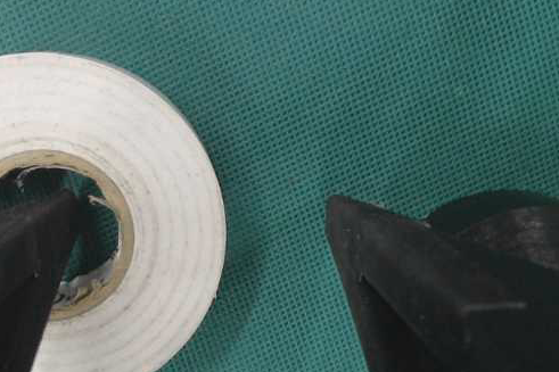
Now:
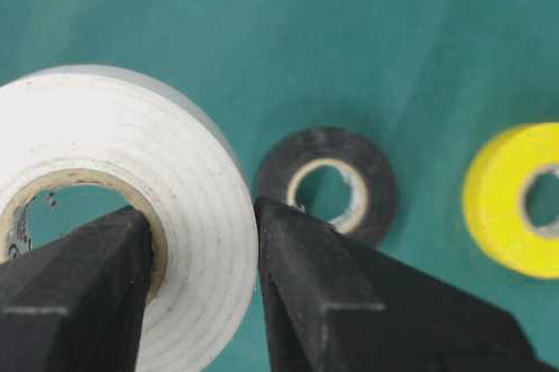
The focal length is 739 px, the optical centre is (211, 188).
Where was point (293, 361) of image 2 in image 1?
on the gripper
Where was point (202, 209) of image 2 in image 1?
moved
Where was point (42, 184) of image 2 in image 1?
moved
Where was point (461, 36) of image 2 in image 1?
out of view
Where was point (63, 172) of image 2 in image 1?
moved
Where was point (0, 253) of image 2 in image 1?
moved
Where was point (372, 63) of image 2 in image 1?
out of view
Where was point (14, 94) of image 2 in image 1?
moved
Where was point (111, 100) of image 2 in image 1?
moved
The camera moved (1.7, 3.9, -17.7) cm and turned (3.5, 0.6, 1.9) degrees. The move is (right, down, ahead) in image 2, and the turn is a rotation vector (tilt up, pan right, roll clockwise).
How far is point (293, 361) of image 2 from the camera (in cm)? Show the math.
Same point in image 1: it moves with the camera, so can't triangulate
Estimated depth ≈ 12.0 cm
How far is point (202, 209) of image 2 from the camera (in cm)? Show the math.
Same point in image 1: it moved, so can't triangulate
Estimated depth ≈ 15.1 cm
